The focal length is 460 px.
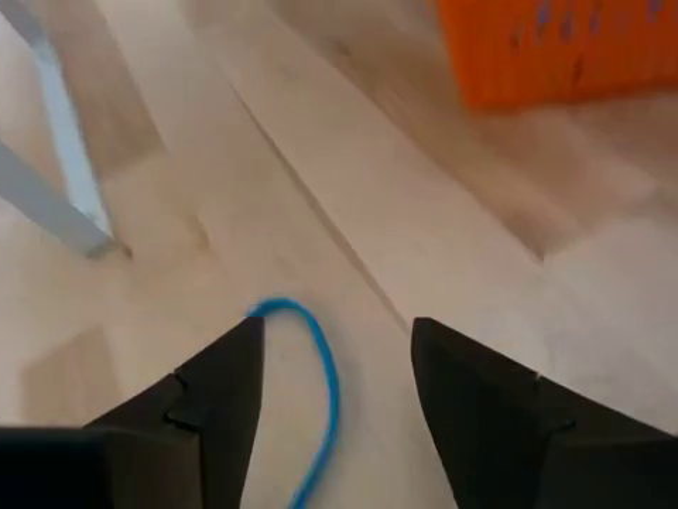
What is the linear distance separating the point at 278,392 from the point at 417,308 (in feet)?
0.166

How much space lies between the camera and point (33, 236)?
20.7 cm

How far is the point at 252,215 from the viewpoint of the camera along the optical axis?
0.181 meters

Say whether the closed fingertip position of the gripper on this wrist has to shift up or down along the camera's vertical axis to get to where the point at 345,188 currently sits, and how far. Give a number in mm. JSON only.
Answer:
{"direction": "up", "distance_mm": 44}

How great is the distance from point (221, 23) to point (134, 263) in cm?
15.8

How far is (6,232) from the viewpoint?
0.214m

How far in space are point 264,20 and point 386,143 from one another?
0.402ft

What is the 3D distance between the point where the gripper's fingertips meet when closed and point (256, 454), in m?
0.054

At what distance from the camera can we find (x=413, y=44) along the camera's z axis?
0.689ft

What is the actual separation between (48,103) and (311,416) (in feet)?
0.824

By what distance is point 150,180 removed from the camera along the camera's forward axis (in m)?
0.207

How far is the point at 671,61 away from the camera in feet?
0.505

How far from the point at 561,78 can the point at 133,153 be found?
18.7 centimetres

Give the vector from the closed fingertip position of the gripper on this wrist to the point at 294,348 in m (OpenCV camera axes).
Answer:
(-0.015, 0.012, 0.040)

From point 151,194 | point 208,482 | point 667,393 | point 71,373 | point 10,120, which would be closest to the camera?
point 208,482

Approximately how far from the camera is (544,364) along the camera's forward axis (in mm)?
131

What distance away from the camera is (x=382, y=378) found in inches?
5.44

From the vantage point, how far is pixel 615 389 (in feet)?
0.407

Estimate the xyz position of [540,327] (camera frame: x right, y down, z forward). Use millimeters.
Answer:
(57, 21, 136)

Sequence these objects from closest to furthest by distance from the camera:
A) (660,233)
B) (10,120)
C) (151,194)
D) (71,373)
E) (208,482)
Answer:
(208,482) < (660,233) < (71,373) < (151,194) < (10,120)

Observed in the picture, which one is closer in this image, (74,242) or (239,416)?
(239,416)

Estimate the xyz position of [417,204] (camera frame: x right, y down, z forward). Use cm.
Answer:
(2.7, -1.8, 16.6)

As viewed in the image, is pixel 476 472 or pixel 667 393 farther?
pixel 667 393

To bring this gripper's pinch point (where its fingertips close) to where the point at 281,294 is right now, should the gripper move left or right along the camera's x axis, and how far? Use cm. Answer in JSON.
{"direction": "left", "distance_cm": 2.0}

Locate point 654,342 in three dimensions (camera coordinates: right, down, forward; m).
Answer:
(0.082, 0.023, 0.128)

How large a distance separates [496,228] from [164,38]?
227mm

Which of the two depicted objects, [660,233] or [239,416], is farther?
[660,233]
